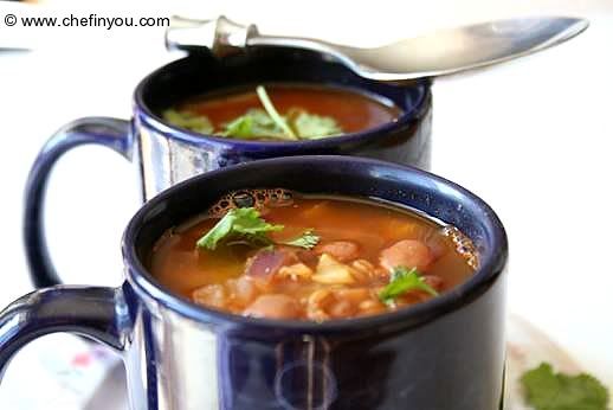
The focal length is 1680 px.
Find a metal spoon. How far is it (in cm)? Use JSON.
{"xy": [400, 52], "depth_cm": 50.3}
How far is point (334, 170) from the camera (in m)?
0.412
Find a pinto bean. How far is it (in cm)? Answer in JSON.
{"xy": [406, 255], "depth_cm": 38.4}
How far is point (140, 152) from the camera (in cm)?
47.2
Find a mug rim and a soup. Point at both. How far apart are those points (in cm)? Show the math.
Mug rim: at (307, 326), depth ~ 34.4 cm
Soup: at (311, 257), depth ~ 38.6 cm
Gap across the image ~ 1.3 cm
Depth gap = 38.6 - 34.4 = 4.2 cm
Distance = sqrt(gap across the image**2 + depth gap**2) = sqrt(1.3**2 + 4.2**2) = 4.4 cm
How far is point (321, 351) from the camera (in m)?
0.345
